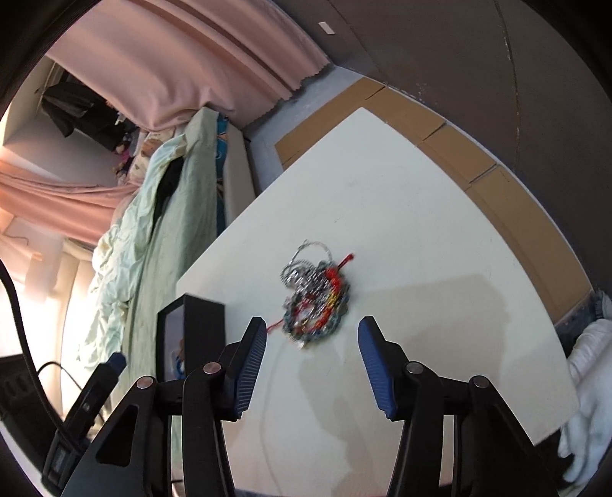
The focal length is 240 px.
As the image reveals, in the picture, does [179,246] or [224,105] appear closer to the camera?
[179,246]

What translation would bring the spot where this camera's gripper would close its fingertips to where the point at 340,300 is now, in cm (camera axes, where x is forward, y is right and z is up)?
(5.4, 2.3, 0.7)

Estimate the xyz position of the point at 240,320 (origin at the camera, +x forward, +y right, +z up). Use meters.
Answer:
(0.262, -0.080, -0.066)

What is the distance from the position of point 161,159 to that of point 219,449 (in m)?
0.947

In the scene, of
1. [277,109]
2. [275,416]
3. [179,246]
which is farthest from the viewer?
[277,109]

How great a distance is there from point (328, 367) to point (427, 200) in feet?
0.505

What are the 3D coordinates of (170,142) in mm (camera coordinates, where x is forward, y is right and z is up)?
(708, -539, 468)

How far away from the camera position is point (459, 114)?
20.54 inches

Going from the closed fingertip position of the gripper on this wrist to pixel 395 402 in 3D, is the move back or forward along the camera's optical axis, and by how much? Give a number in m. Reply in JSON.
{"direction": "back", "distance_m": 0.069}

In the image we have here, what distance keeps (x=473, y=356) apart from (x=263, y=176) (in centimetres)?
126.9

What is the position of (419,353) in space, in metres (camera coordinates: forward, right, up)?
(0.137, 0.073, -0.060)

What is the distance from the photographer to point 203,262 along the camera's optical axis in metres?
0.363

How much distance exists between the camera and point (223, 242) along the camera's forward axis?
1.116 ft

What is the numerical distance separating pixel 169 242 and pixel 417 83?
97.5cm

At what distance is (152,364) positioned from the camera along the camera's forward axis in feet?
1.346

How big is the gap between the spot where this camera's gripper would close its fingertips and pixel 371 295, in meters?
0.065

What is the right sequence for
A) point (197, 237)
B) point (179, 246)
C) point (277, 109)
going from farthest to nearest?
point (277, 109) → point (197, 237) → point (179, 246)

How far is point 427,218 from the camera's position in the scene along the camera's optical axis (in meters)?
0.160

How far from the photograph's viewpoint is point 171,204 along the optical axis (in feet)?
2.220

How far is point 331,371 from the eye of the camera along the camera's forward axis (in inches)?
6.85

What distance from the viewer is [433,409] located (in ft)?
0.169

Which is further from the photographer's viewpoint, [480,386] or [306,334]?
[306,334]

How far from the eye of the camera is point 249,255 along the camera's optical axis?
288mm

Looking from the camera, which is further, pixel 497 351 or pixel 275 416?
pixel 275 416

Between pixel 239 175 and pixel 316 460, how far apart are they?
3.450 feet

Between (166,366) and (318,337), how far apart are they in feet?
0.796

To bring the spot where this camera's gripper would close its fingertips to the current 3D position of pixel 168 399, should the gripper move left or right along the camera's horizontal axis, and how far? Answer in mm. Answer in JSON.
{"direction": "left", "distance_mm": 52}
